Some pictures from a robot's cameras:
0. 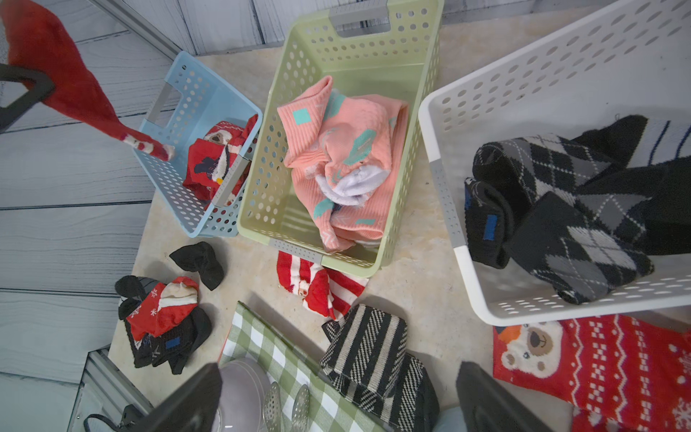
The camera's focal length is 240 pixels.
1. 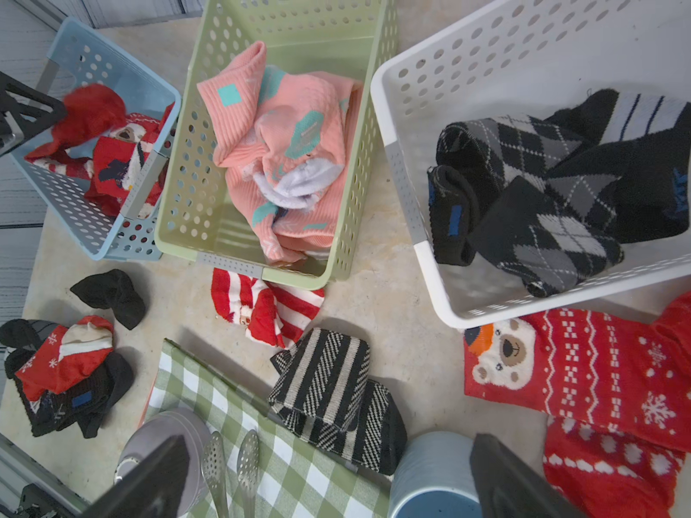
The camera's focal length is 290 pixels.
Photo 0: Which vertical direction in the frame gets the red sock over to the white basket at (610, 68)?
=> up
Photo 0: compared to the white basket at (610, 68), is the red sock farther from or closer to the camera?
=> farther
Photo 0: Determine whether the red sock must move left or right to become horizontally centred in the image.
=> right
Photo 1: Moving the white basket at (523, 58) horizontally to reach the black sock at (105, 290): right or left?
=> left
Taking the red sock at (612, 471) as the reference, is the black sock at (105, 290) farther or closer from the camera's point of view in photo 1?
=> farther
